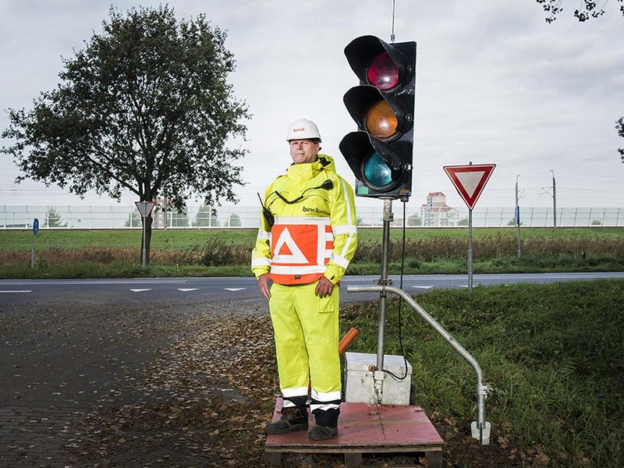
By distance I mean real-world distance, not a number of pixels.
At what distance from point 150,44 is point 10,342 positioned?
70.1 feet

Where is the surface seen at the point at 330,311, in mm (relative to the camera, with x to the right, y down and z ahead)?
(137, 581, 4824)

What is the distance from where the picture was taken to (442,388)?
21.4 feet

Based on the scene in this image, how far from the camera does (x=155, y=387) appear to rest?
24.3ft

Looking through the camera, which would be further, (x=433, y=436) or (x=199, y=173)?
(x=199, y=173)

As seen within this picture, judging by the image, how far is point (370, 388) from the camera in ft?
18.4

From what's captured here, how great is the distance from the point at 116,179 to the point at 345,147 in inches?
1023

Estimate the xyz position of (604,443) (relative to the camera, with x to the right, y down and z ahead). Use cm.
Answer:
(238, 171, 526)

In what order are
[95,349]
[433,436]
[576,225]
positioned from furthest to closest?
[576,225] > [95,349] > [433,436]

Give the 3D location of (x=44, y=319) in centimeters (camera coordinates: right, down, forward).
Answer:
(-520, 166, 1254)

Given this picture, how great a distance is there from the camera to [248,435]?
18.1ft

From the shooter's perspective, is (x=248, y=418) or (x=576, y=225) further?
(x=576, y=225)

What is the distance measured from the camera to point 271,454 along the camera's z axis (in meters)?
4.68

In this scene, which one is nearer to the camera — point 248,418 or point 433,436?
point 433,436

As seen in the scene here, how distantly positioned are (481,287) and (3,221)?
6001 cm

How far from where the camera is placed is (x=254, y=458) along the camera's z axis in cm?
498

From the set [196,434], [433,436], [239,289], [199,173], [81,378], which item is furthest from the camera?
[199,173]

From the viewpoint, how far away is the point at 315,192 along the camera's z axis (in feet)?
16.0

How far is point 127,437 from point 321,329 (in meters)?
2.12

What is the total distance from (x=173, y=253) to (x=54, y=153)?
7.20m

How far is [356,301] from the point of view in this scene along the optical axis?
1458cm

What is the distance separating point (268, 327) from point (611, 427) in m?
6.56

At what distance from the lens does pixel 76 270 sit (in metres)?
24.8
